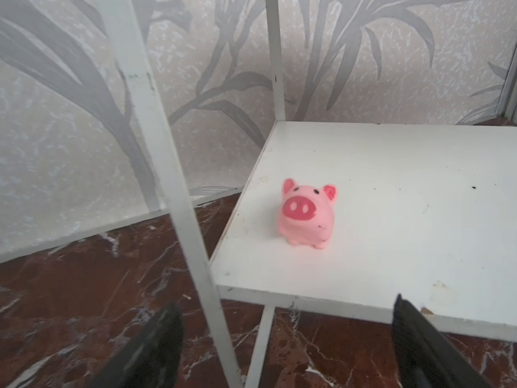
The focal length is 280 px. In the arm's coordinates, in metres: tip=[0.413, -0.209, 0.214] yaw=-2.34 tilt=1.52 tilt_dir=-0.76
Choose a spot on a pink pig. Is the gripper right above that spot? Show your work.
Pink pig: pixel (306, 207)
Spot straight below the gripper: (292, 384)
Gap right in the image: about 0.011 m
Gap up in the image: about 0.055 m
Image right, in the arm's axes = (cos(yaw), sin(yaw)) = (cos(-2.34), sin(-2.34)) = (-0.696, -0.718)
Image up, in the arm's axes = (-sin(yaw), cos(yaw)) = (0.718, -0.696)
Move = gap right * image right + gap up * image up = 0.011 * (-0.696, -0.718) + 0.055 * (0.718, -0.696) = (0.032, -0.046) m
New position = tip + move = (0.413, -0.209) + (0.032, -0.046) = (0.445, -0.255) m
Length of the move = sqrt(0.032^2 + (-0.046)^2) = 0.056 m
Lined up (within 0.02 m)? 0.056 >= 0.02, so no
